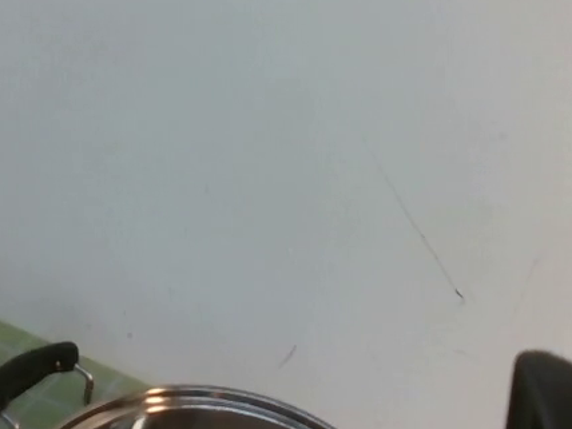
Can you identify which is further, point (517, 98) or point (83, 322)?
point (83, 322)

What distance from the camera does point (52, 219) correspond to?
68.3 centimetres

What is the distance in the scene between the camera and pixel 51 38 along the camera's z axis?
599 millimetres

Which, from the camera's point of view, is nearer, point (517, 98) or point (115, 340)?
point (517, 98)

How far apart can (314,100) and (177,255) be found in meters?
0.183

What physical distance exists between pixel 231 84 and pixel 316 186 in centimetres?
9.2

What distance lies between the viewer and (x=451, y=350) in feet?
1.895

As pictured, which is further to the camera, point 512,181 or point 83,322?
point 83,322

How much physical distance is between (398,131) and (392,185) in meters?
0.038

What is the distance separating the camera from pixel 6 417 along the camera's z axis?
0.603 meters

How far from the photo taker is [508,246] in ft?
1.747

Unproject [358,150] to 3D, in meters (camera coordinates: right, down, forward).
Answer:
(0.049, -0.043, 0.546)

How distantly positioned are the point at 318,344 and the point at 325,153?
153 mm

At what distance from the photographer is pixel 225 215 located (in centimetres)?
61.1

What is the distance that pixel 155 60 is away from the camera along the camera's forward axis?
575mm

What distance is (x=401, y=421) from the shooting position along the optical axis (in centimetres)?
61.6

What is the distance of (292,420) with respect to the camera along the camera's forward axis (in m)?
0.513

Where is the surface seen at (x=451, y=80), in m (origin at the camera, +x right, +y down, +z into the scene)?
(0.102, -0.083, 0.506)

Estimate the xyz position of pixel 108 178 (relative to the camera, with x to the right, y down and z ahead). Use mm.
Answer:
(-141, -29, 641)

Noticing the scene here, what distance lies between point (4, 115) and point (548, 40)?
417 mm

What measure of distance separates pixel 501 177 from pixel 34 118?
36.2 centimetres
